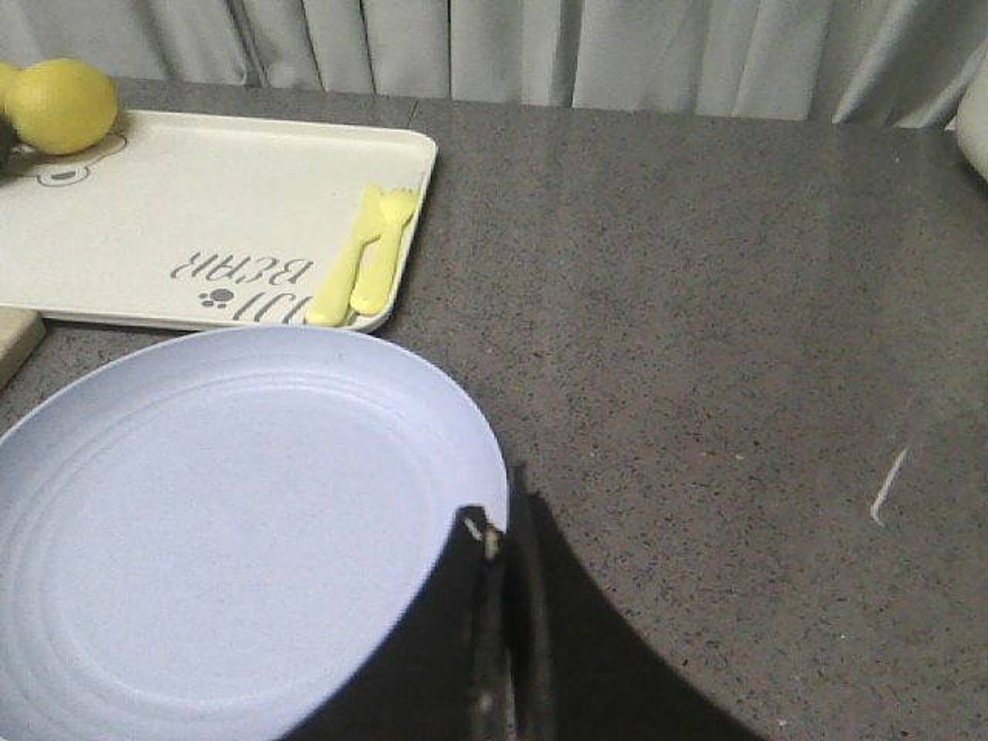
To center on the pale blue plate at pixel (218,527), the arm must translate left.
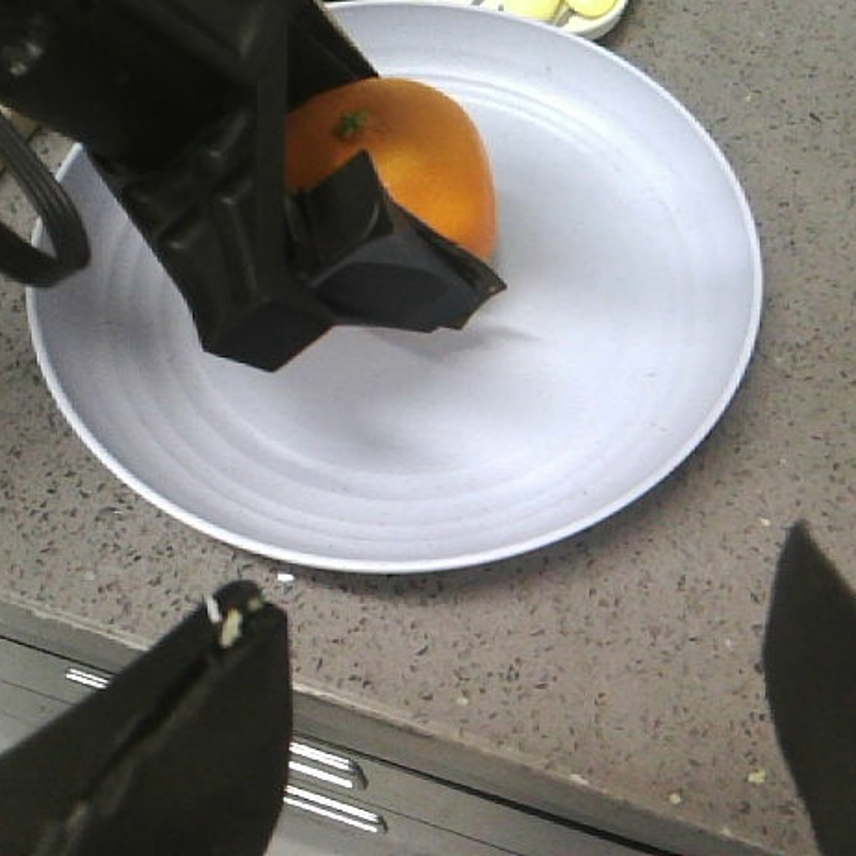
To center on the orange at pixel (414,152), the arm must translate left.
